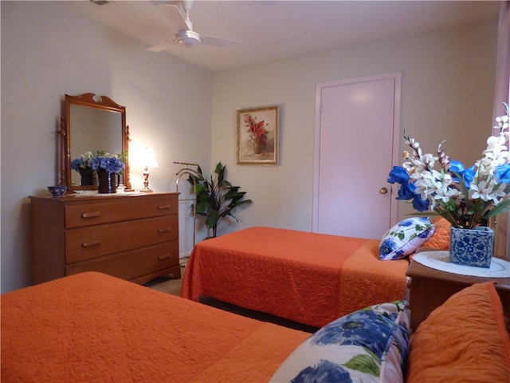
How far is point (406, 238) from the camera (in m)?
1.976
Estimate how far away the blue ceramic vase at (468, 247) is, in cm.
129.0
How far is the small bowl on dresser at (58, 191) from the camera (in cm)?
245.9
